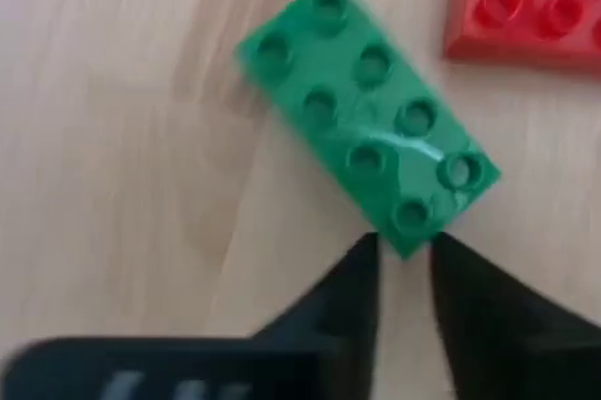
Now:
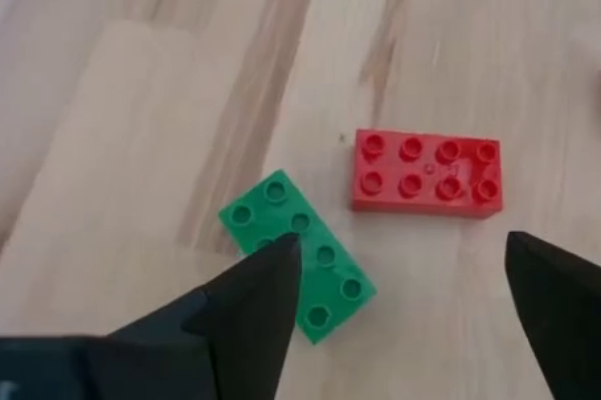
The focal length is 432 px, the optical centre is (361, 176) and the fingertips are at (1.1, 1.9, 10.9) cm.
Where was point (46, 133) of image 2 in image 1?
out of view
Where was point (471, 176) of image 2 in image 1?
out of view
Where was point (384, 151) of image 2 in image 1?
out of view
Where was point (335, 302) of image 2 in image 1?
[435, 191]
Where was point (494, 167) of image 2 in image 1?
out of view
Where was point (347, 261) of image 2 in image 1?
[456, 127]
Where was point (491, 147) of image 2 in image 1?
out of view
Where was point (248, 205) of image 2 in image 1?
[284, 32]
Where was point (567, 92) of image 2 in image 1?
out of view
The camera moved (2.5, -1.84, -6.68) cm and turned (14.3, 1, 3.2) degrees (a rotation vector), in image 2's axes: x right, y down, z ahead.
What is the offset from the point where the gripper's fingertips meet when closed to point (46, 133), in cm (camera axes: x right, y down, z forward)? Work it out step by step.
Same point in image 1: out of view, so can't triangulate
Depth by eye ≈ 19.4 cm
Right of the camera ≈ -14.3 cm
Down from the camera ≈ -2.0 cm
From the fingertips = (right, down, depth) - fingertips = (-14.3, -2.0, 19.4) - (1.1, 1.9, 10.9) = (-15.4, -3.9, 8.5) cm
Between the fingers? no
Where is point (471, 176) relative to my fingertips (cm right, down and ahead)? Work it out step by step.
Same point in image 1: out of view, so can't triangulate
Depth by eye ≈ 18.2 cm
Right of the camera = (x - centre x) · depth / focal length = (471 - 361) · 18.2 / 432 = 4.6 cm
Down from the camera = (y - centre y) · depth / focal length = (176 - 176) · 18.2 / 432 = 0.0 cm
From the fingertips = (right, down, depth) - fingertips = (4.6, 0.0, 18.2) - (1.1, 1.9, 10.9) = (3.5, -1.9, 7.3) cm
Between the fingers? no
